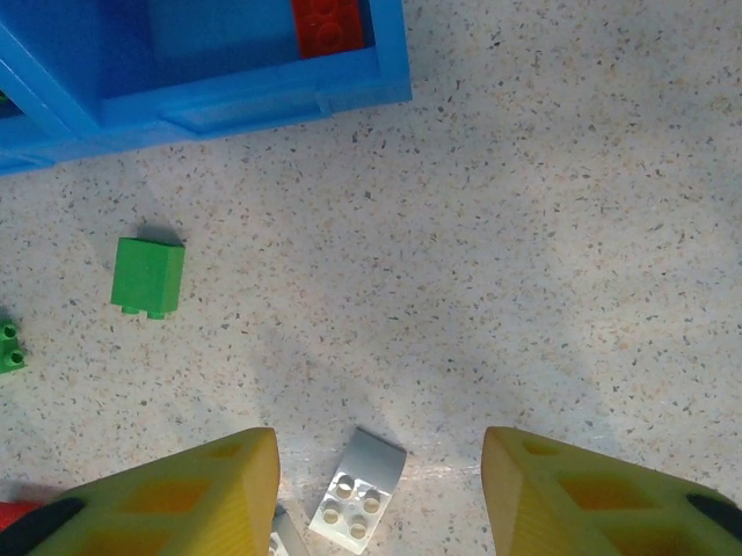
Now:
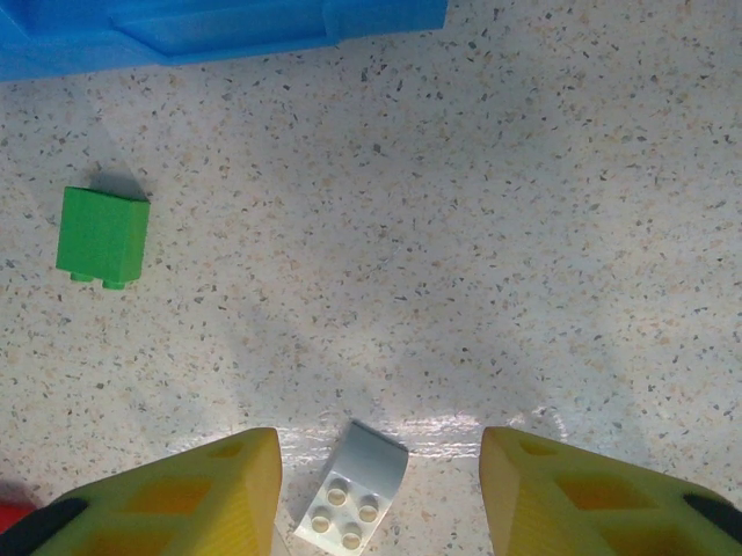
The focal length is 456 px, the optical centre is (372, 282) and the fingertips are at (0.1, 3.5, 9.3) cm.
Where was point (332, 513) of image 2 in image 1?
[340, 507]
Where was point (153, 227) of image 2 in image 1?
[187, 267]
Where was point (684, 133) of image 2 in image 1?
[621, 170]
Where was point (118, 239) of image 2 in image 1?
[159, 278]
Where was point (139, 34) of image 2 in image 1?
[179, 120]
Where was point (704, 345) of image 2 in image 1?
[658, 349]
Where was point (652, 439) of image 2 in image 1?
[621, 435]
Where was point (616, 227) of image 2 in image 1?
[571, 250]
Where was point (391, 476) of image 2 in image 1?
[391, 474]
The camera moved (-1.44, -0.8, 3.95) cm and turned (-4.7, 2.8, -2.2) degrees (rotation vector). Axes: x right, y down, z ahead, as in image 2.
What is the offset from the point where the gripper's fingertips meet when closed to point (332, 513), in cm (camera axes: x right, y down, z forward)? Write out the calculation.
Same point in image 1: (340, 507)
Lens distortion: small
With the camera's turn undone = (340, 507) rotated by (4.7, -2.8, 2.2) degrees = (311, 461)
Parallax in y = 461 - 513 = -52 px
Pixels from centre = 461 - 282 = 179 px
Depth = (focal length * move down - pixels from centre * move ahead) / parallax = (456 * (-0.8) - 179 * 3.95) / (-52) = (-364.8 - 707.05) / (-52) = -1071.85 / (-52) = 20.6 cm
Right of the camera: about -1.8 cm
Down from the camera: about 10.6 cm
From the fingertips = (right, down, depth) - fingertips = (-1.8, 10.6, 20.6) - (0.1, 3.5, 9.3) = (-1.9, 7.1, 11.3) cm
Would the fingertips close on that exact spot? no
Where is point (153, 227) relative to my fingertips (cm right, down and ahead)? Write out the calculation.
Same point in image 1: (187, 267)
Lens distortion: small
With the camera's turn undone = (187, 267) rotated by (4.7, -2.8, 2.2) degrees = (161, 221)
Parallax in x = 161 - 153 = 8 px, too small to triangulate
Estimated depth: about 21.5 cm
Right of the camera = (x - centre x) * depth / focal length = (153 - 372) * 21.5 / 456 = -10.3 cm
Down from the camera = (y - centre y) * depth / focal length = (227 - 282) * 21.5 / 456 = -2.6 cm
From the fingertips = (right, down, depth) - fingertips = (-10.3, -2.6, 21.5) - (0.1, 3.5, 9.3) = (-10.4, -6.1, 12.2) cm
Would the fingertips close on that exact spot? no
